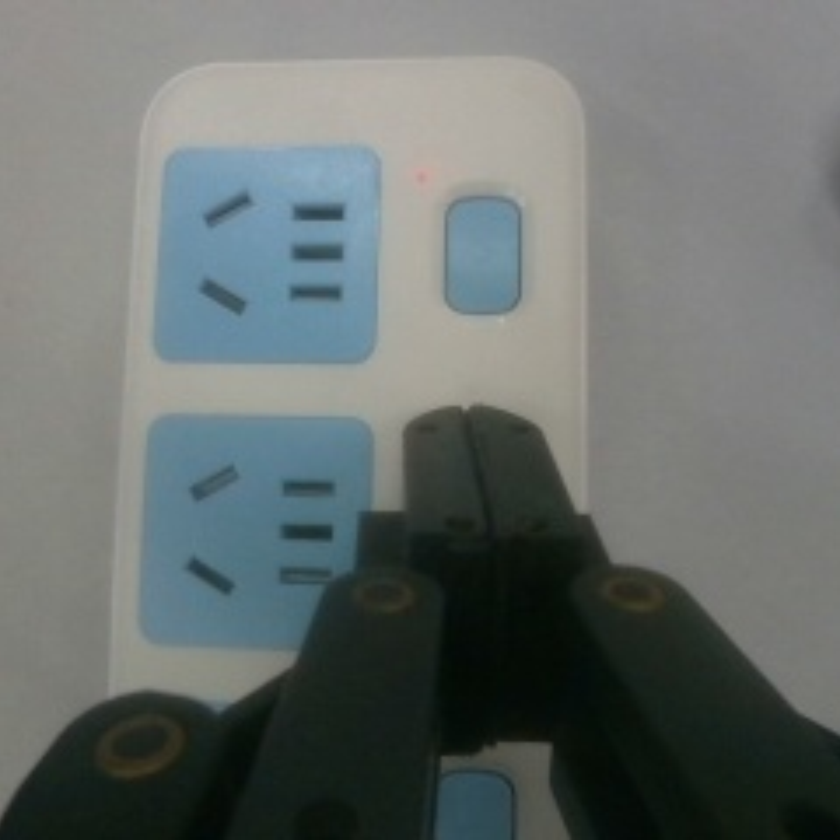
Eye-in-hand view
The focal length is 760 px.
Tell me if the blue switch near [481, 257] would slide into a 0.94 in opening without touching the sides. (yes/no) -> yes
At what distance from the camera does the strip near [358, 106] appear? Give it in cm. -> ~11.9 cm
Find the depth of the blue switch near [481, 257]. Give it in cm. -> ~11.5 cm
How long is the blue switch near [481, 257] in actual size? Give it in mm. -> ~18 mm
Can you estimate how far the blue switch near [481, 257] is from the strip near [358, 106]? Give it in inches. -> ~1.2 in
